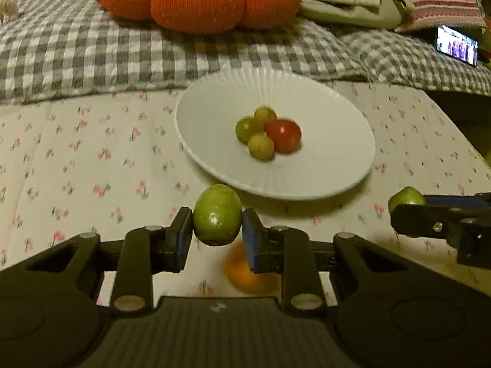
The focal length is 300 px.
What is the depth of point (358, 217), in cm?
26.1
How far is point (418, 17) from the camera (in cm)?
52.5
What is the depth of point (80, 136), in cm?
32.1
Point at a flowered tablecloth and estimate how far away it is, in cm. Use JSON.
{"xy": [20, 176], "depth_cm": 26.8}
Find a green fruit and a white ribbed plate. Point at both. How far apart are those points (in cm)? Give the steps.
Green fruit: at (218, 220), depth ≈ 14.4 cm
White ribbed plate: at (327, 111), depth ≈ 34.7 cm
Gap in the image plane ≈ 15.3 cm
Depth gap = 34.7 − 14.4 = 20.3 cm
Straight-line distance = √(gap in the image plane² + depth gap²) = √(15.3² + 20.3²) = 25.4 cm
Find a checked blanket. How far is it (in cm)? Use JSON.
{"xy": [60, 51], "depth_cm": 36.6}
